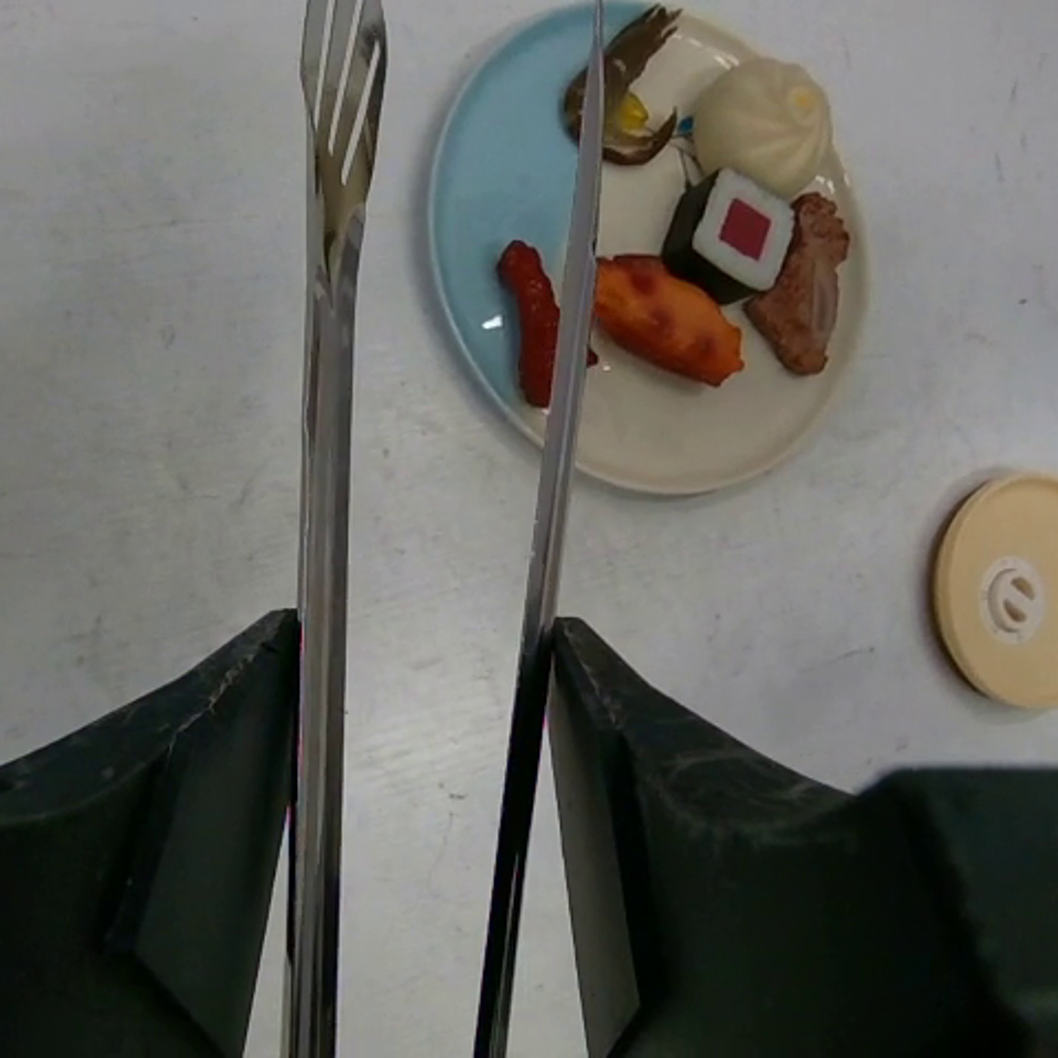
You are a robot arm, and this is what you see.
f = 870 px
Operator: Can the hand, opened 100 millimetres, get around the pale dumpling?
1. Yes
2. No
Robot: 1. Yes
Operator: The sushi roll less wide than 26 millimetres?
1. Yes
2. No
Robot: 2. No
Operator: Report the depth value at the pale dumpling.
1. 758 millimetres
2. 346 millimetres
3. 158 millimetres
Robot: 2. 346 millimetres
